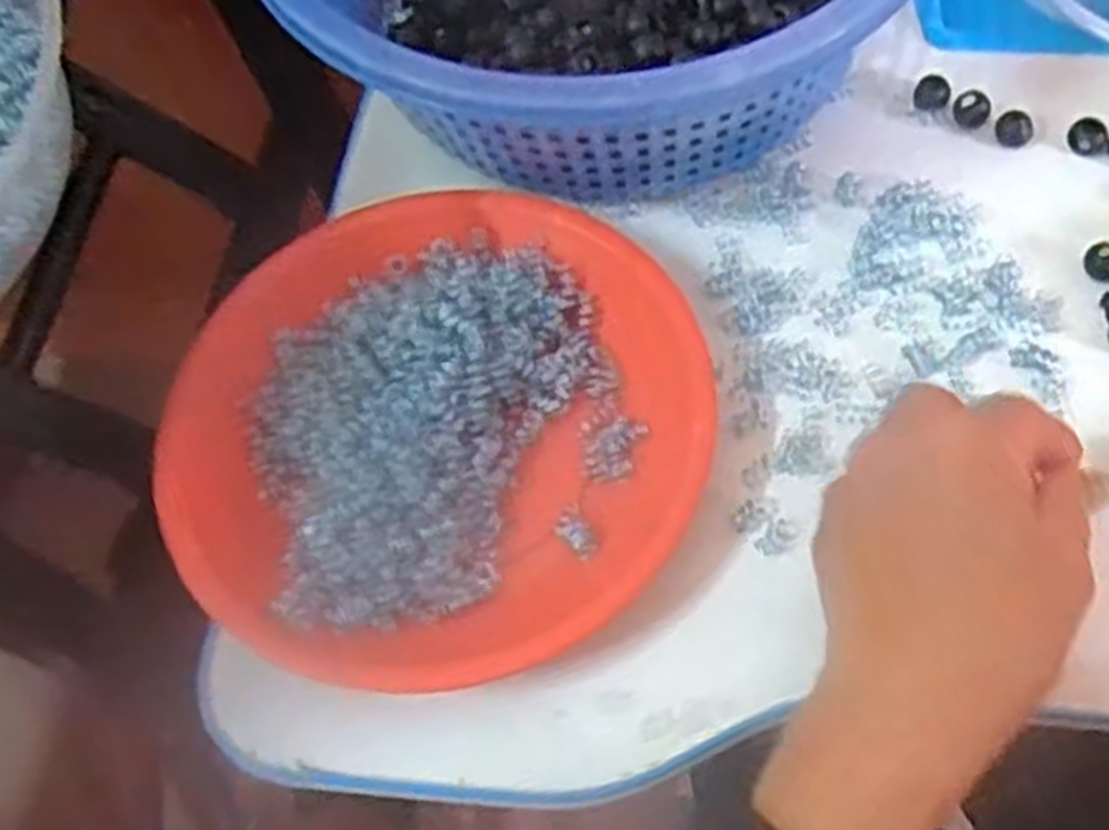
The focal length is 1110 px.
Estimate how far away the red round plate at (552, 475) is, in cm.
40.9
